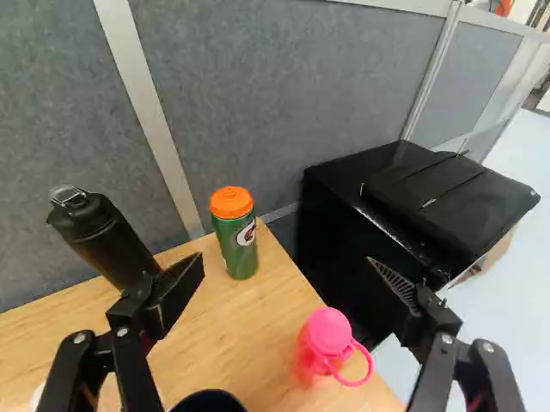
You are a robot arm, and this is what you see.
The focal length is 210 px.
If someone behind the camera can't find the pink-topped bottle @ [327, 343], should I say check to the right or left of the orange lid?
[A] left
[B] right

B

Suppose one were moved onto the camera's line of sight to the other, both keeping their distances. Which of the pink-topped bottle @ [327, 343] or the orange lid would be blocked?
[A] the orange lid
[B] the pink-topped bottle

A

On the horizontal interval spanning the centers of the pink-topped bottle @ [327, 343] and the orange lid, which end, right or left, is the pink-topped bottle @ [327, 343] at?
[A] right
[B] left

A

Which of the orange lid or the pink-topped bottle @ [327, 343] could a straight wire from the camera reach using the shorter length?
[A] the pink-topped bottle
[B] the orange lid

A

